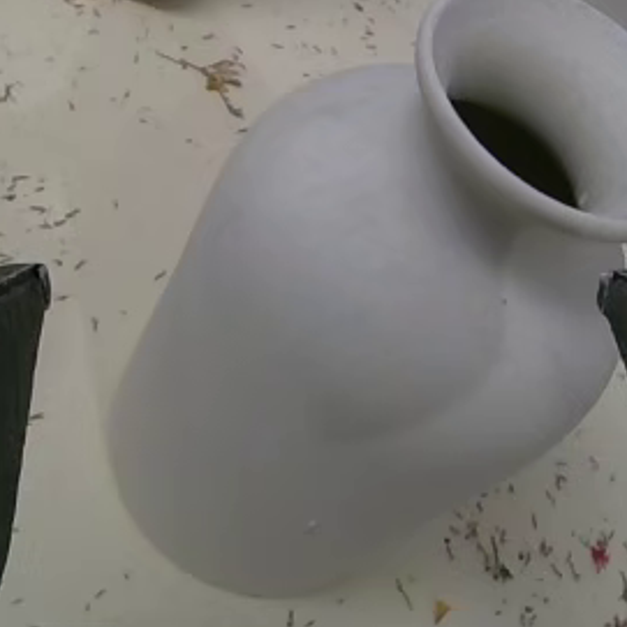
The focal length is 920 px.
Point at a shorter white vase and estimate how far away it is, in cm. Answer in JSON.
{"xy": [392, 320], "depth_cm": 12.7}
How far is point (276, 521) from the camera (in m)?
0.164
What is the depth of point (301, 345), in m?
0.137
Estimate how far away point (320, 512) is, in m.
0.156
